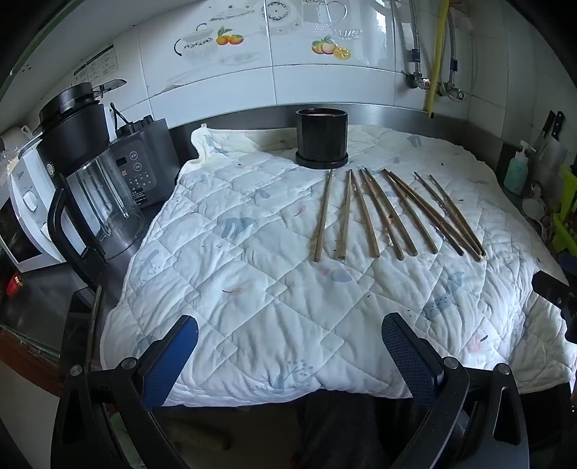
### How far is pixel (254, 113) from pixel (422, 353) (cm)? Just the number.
55.1

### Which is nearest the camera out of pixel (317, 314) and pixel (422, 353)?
pixel (422, 353)

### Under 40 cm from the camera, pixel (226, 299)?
yes

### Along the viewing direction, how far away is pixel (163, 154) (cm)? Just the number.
37.5

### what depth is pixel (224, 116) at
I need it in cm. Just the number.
44.9

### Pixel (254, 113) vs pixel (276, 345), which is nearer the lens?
pixel (276, 345)

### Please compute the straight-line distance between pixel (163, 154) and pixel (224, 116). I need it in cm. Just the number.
17.8

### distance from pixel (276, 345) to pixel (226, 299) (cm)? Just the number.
7.2

